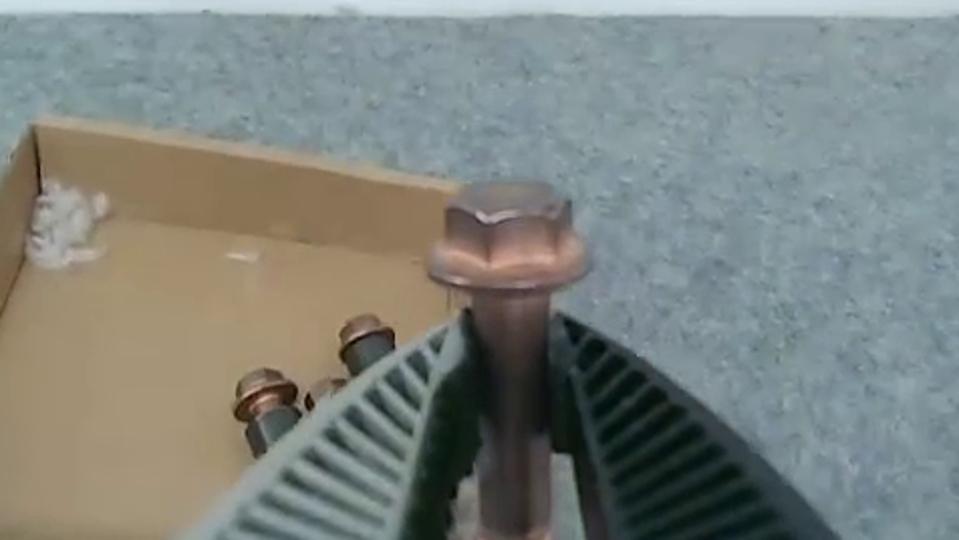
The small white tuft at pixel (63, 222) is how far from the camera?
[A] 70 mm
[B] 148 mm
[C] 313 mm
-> C
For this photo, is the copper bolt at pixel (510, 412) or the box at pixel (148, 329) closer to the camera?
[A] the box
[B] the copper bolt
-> B
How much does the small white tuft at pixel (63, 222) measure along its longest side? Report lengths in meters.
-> 0.029 m
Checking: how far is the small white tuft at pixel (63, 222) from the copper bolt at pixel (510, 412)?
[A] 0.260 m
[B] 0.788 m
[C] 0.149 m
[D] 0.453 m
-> A
